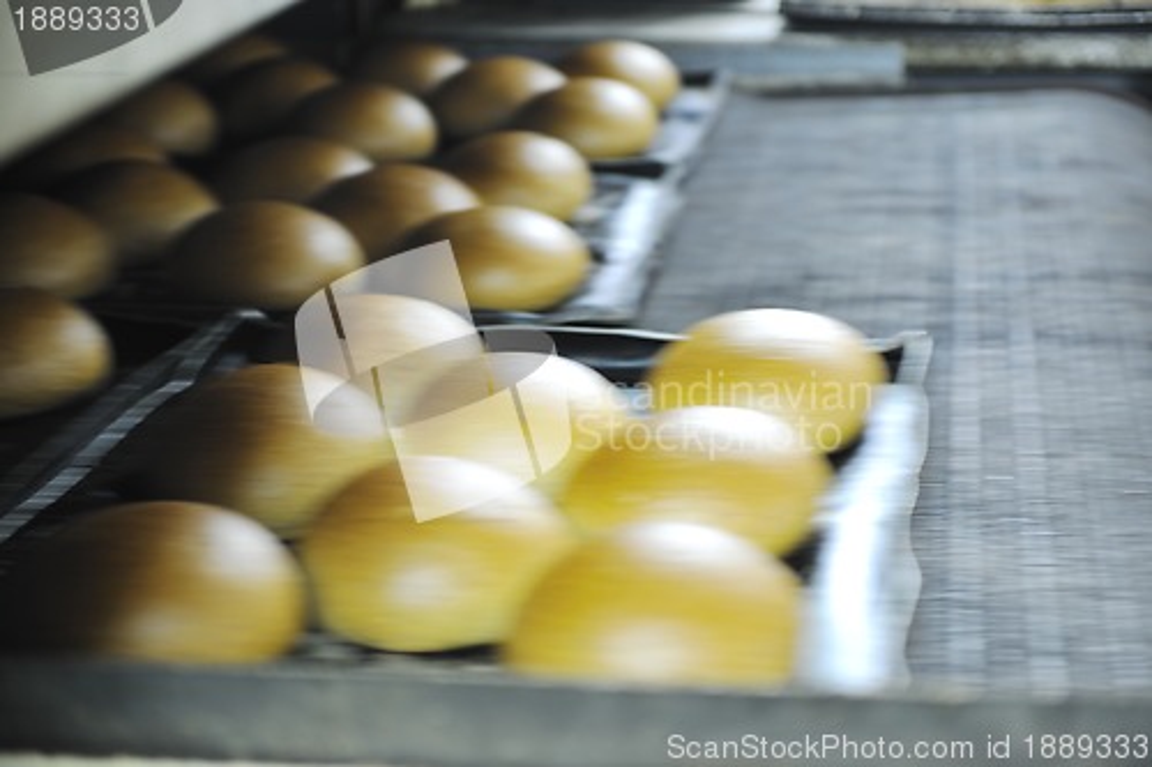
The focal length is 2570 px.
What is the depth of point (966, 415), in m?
1.381
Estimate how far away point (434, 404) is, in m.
1.306
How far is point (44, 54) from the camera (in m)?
1.301
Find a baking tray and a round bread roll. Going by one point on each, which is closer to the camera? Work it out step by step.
Baking tray: at (595, 302), depth ~ 154.4 cm
Round bread roll: at (662, 611), depth ~ 108.7 cm
Depths: 108.7 < 154.4
Answer: round bread roll
